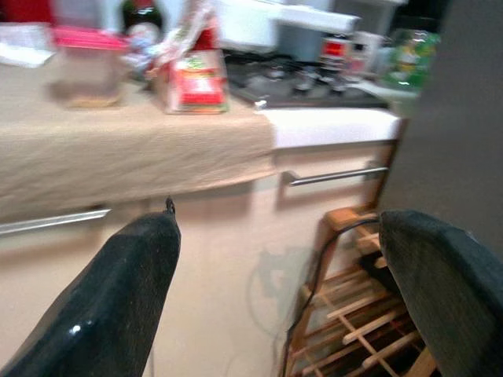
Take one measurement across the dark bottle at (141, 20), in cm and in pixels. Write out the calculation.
Actual size ≈ 8.1 cm
Edges: (123, 20), (163, 20)
Size in pixels = 163 - 123 = 40 px
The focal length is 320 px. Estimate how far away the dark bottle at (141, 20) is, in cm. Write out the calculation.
Distance from the camera = focal length * actual size / size in pixels = 320 * 8.1 / 40 = 64.8 cm
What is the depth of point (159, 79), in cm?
38.4
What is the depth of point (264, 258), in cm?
53.5
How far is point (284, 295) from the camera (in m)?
0.632
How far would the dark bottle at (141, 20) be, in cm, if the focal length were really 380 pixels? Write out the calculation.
Distance from the camera = focal length * actual size / size in pixels = 380 * 8.1 / 40 = 77.0 cm
